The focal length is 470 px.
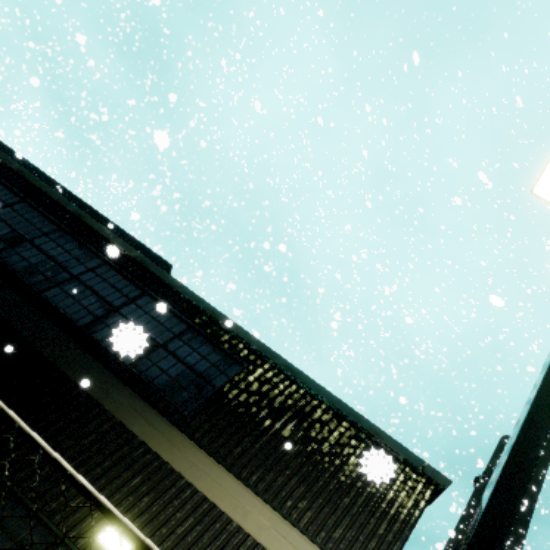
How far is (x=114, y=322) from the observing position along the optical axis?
9.36 meters

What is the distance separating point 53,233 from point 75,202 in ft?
20.0

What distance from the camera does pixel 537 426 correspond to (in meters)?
2.87

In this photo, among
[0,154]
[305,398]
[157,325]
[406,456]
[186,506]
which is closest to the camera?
[186,506]

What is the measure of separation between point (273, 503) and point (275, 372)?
2.46 meters

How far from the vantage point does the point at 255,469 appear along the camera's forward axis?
726cm

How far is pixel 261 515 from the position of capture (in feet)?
22.1

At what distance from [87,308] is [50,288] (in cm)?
87

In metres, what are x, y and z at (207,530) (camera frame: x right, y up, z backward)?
(-0.92, -3.58, -6.51)

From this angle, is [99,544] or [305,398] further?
[305,398]

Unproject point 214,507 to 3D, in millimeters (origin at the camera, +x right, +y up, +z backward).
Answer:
(-849, -3384, -6755)

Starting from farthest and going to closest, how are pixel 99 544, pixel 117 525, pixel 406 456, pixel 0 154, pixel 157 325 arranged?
pixel 0 154
pixel 157 325
pixel 406 456
pixel 99 544
pixel 117 525

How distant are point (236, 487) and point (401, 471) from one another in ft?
8.99

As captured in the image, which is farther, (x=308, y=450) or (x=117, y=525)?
(x=308, y=450)

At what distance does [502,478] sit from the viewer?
2.55 m

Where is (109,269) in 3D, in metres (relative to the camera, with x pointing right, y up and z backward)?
(-3.30, 0.06, -10.43)

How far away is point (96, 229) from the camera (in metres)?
10.9

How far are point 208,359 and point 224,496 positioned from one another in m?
2.71

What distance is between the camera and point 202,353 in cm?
906

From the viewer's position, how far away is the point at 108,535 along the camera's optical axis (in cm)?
620

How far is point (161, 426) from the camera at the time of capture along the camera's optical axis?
25.1 feet

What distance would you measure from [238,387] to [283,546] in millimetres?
2804
